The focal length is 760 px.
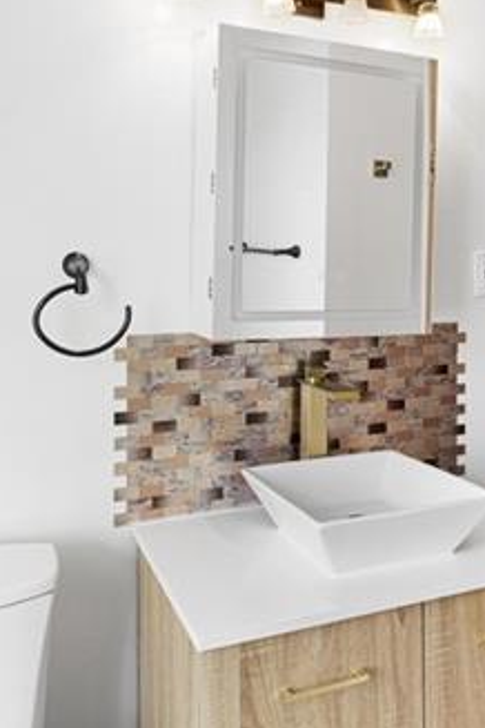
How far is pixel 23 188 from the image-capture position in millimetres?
1421

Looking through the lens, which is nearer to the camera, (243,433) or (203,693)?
(203,693)

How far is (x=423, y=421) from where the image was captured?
1807 millimetres

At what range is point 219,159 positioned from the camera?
143 cm

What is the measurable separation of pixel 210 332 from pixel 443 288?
25.2 inches

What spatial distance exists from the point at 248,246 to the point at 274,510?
511 millimetres

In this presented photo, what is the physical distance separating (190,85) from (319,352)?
0.63 m

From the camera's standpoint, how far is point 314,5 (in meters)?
1.60

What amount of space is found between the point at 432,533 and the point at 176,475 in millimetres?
532

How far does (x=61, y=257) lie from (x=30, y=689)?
0.74m

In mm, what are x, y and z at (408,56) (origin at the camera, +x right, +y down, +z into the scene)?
(359, -666, 1561)

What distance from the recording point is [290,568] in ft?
4.52

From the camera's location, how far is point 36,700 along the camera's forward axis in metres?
1.34

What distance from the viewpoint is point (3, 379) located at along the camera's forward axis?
1.46 m

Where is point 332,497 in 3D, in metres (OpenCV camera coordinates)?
(0.19, 0.27, 1.64)

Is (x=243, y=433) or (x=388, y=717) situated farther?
(x=243, y=433)

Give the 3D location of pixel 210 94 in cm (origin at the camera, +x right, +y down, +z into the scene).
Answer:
(-6, -53, 144)

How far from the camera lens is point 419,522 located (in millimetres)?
1309

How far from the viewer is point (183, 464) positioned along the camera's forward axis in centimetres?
160

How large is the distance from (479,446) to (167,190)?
99 cm

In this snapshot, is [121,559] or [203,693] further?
[121,559]
